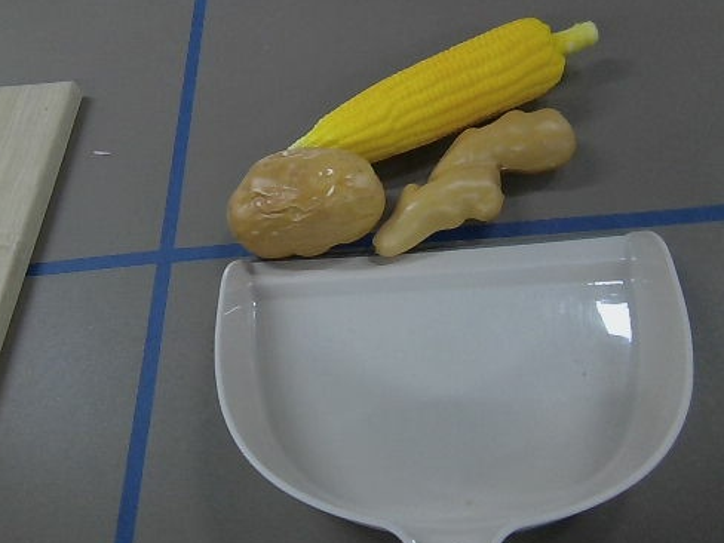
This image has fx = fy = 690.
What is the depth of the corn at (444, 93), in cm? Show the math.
Actual size ≈ 4.7 cm
Edge pixels: (429, 57), (461, 130)
Size in the image = √((461 - 429)² + (130 - 57)²) = 80 px
Depth = focal length · actual size / size in the image = 690 · 4.7 / 80 = 40.5 cm
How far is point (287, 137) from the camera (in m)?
0.471
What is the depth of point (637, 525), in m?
0.311
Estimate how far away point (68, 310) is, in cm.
43.6
